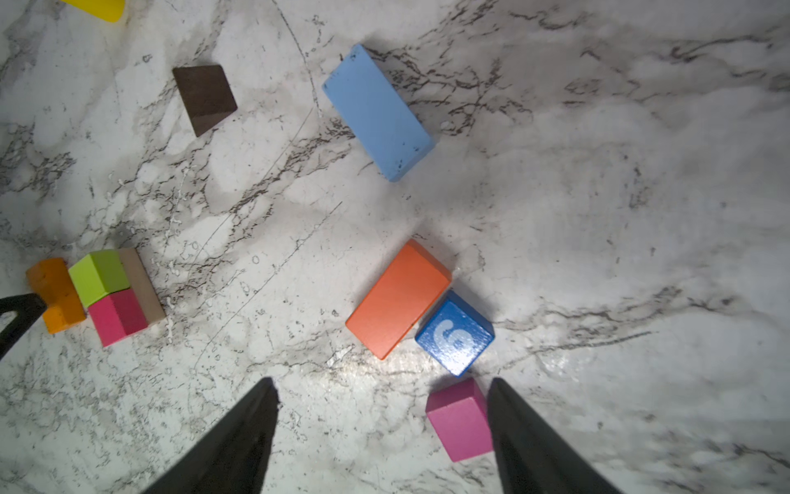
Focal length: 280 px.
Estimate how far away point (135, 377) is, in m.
0.24
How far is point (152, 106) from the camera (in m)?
0.20
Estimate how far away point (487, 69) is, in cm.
13.6
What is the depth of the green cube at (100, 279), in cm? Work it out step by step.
Physical span ≈ 3.0 cm
Edges: (89, 254), (107, 294)
Span in the image = √((107 − 89)² + (294 − 254)²) = 44 px
Distance from the camera = focal length × physical span ÷ span in the image = 280 × 3.0 ÷ 44 = 19.1 cm
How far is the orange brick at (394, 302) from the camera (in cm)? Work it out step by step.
Physical span ≈ 6.1 cm
Edges: (361, 341), (433, 257)
Span in the image = √((433 − 361)² + (341 − 257)²) = 111 px
Distance from the camera = focal length × physical span ÷ span in the image = 280 × 6.1 ÷ 111 = 15.4 cm
